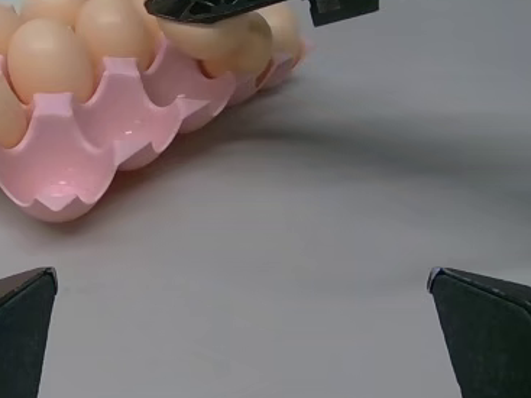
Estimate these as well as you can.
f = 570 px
Which side of the image, right or left, is nearer to the pink egg carton at column 55, row 175?
Answer:
Left
Dragging the tan egg at column 47, row 60 to the right in the image: toward the centre or away from the centre?
Answer:
Toward the centre
Moving the tan egg at column 47, row 60 away from the photo's centre by pushing: which side is the pusher on, left or right?
Answer:
Right
